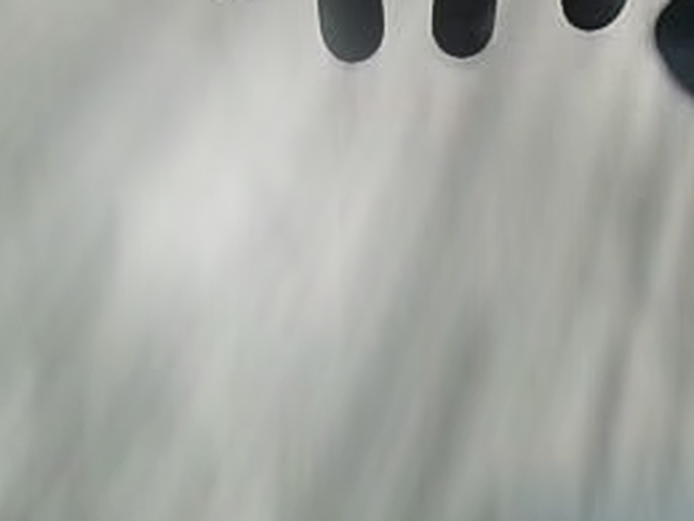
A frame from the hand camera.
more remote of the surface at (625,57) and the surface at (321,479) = The surface at (625,57).
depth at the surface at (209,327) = 61.0 cm.
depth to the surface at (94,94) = 67.1 cm.
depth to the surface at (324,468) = 58.0 cm.
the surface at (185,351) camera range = 60.2 cm.
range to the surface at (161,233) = 63.3 cm.
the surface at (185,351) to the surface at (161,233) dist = 9.2 cm.
